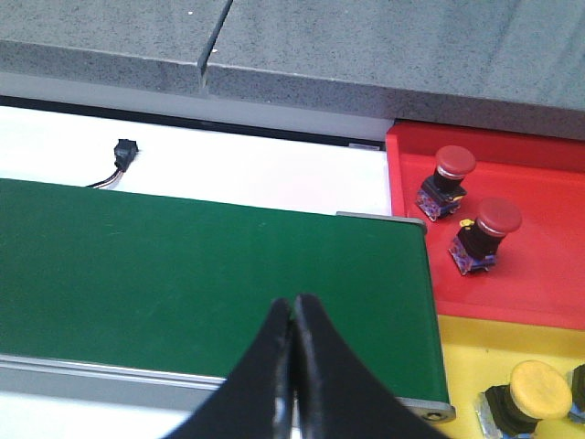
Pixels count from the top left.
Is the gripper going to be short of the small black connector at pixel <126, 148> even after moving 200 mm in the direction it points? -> yes
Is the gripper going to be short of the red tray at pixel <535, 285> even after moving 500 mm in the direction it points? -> no
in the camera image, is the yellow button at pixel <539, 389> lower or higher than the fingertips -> In the camera image, the yellow button at pixel <539, 389> appears lower than the fingertips.
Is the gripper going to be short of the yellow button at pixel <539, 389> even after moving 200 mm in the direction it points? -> no
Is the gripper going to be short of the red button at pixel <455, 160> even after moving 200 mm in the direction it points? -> yes
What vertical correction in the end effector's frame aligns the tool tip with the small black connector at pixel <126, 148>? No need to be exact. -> Shift 4 cm down.
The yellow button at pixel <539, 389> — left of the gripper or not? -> no
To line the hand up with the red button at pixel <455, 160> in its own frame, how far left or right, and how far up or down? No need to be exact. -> Go 16 cm to the right and 4 cm down.
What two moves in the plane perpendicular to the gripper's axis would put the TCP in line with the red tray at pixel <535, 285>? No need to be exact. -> The in-plane displacement from the gripper axis to the red tray at pixel <535, 285> amounts to 23 cm to the right and 15 cm down.
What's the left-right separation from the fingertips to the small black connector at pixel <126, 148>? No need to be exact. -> From here, 18 cm to the left.
